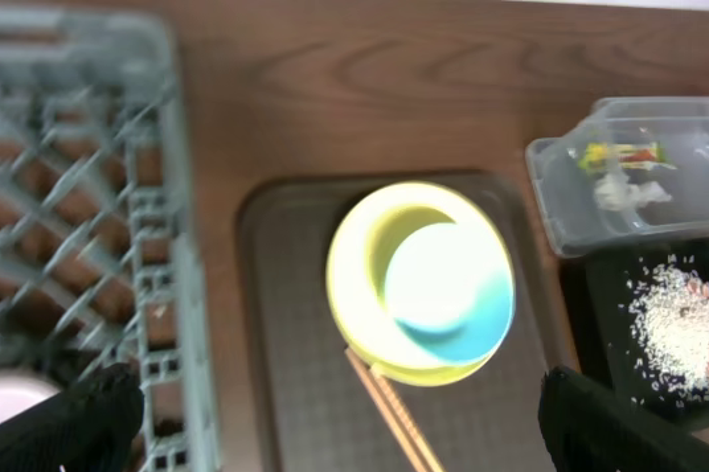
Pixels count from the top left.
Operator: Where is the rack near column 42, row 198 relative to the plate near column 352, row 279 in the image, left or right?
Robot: left
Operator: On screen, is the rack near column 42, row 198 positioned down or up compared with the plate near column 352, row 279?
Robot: up
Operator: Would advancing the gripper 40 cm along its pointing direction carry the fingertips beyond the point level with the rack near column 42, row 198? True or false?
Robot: True
